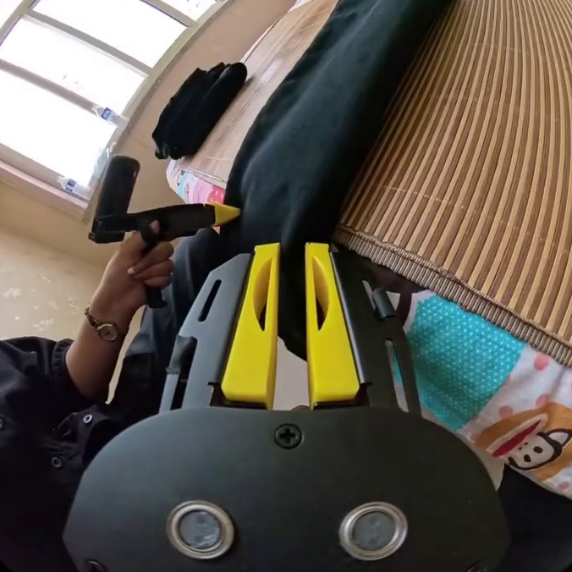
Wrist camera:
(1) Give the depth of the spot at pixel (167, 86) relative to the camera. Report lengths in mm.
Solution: Approx. 894 millimetres
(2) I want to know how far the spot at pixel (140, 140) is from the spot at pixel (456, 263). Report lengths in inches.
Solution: Approx. 58.8 inches
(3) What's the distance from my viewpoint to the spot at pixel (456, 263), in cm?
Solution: Approx. 9.7 centimetres
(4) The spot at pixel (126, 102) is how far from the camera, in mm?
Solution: Approx. 907 millimetres
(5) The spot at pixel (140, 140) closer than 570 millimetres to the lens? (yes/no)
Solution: No
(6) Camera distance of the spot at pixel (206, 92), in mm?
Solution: Approx. 493 millimetres
